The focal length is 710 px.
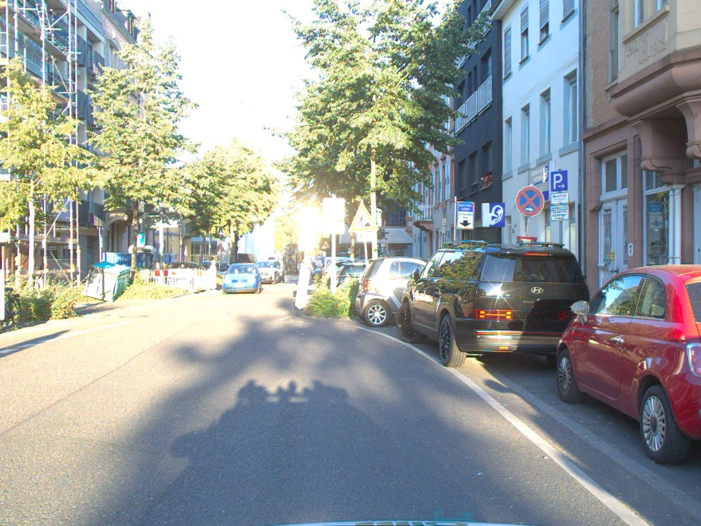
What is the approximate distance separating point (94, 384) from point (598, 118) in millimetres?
13413

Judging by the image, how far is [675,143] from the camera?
1274 centimetres

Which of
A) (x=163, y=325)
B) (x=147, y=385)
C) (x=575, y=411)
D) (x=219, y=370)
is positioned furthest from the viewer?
(x=163, y=325)

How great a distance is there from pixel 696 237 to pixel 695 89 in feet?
9.59

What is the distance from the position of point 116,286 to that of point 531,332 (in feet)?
70.5

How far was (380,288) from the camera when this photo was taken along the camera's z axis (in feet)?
53.4

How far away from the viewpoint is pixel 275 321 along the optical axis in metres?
17.4

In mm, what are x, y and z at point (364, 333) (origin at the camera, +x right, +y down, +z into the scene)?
(287, 1363, 14269)

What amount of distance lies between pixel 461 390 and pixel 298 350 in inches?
152

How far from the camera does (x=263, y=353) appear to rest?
11.5m

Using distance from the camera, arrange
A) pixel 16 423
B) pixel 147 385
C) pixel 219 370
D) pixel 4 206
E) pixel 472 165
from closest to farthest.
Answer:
pixel 16 423
pixel 147 385
pixel 219 370
pixel 4 206
pixel 472 165

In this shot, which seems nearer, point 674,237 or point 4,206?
point 674,237

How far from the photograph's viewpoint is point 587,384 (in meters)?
7.36

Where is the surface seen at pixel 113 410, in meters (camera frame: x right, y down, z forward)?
(-2.38, 1.41, 7.21)

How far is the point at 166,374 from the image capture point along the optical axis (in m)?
9.37

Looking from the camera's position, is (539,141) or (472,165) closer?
(539,141)

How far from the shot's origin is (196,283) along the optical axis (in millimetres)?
34612

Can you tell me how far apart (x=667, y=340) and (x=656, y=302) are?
0.66m

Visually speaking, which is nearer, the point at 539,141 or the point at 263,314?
the point at 263,314

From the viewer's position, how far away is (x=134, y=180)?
94.2 feet

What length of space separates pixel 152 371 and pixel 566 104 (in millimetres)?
14613

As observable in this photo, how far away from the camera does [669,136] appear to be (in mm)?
12753

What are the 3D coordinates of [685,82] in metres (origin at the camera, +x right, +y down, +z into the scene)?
(5.23, -2.70, 10.88)
